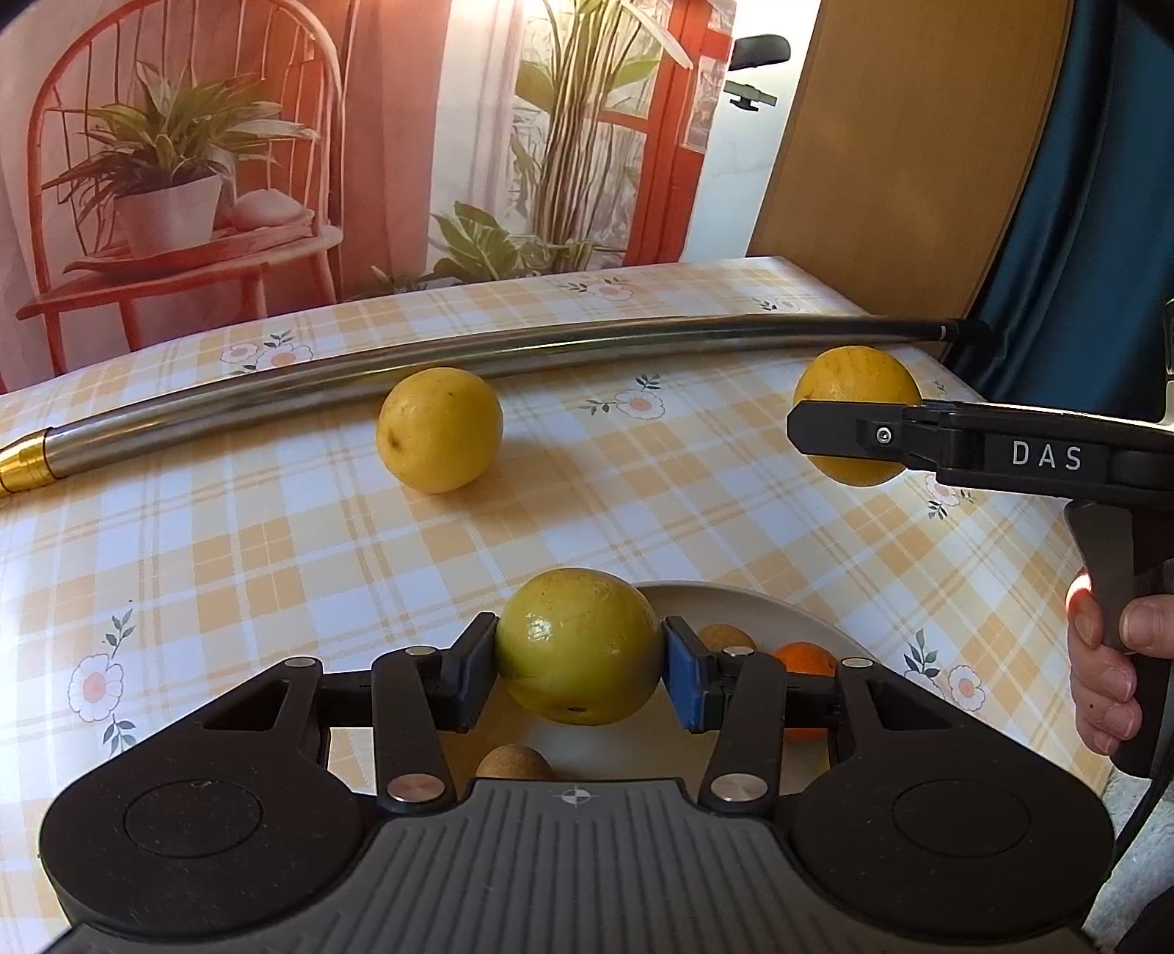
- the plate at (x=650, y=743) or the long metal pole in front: The plate.
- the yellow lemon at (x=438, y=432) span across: 2.1 in.
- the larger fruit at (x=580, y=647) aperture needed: 1.6 in.
